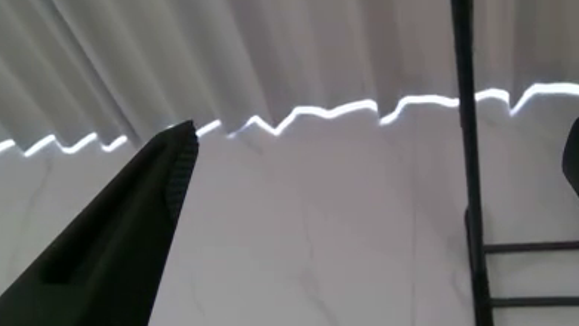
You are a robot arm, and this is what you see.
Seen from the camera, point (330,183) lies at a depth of 1.45 meters.
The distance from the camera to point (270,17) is 1.48 meters.
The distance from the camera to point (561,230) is 1.10 meters.
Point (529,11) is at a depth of 1.31 meters.
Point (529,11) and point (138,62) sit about 1.23 meters from each other.
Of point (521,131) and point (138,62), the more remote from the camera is point (138,62).
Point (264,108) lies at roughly 1.69 meters from the camera.
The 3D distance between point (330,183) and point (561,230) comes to 0.64 meters.
